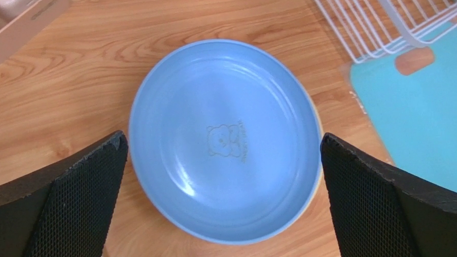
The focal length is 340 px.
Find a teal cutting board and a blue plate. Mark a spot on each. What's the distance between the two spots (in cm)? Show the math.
Teal cutting board: at (456, 140), depth ≈ 45.6 cm
Blue plate: at (225, 127), depth ≈ 35.4 cm
Difference across the image ≈ 32.0 cm
Depth difference = 45.6 − 35.4 = 10.2 cm
Distance = √(difference across the image² + depth difference²) = √(32.0² + 10.2²) = 33.6 cm
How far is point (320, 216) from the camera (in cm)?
36.5
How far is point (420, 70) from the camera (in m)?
0.475
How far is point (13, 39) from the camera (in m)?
0.305
